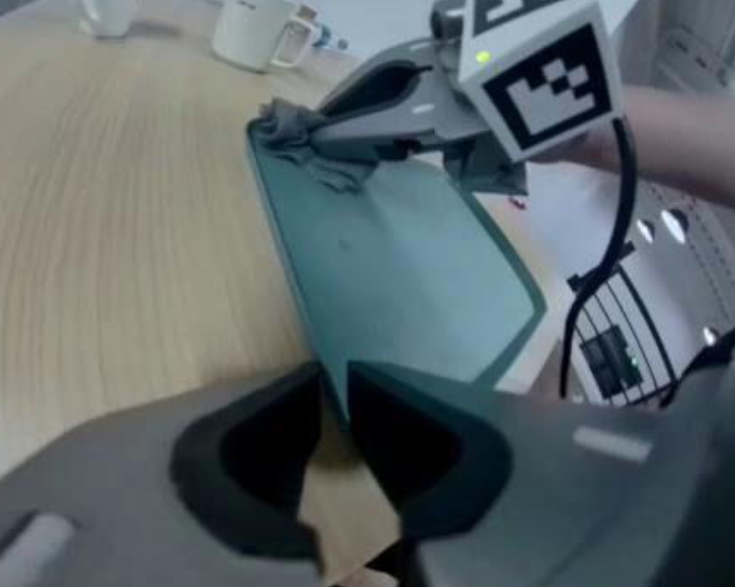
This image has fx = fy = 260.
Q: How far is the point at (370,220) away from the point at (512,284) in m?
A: 0.220 meters
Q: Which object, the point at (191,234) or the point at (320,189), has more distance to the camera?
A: the point at (320,189)
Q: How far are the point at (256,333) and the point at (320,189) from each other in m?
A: 0.120 meters
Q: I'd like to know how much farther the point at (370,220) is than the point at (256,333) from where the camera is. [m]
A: 0.087 meters
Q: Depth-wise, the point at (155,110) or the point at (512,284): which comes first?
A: the point at (155,110)
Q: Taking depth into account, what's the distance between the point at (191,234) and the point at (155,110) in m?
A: 0.121 meters
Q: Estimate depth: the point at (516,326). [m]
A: 0.271 meters
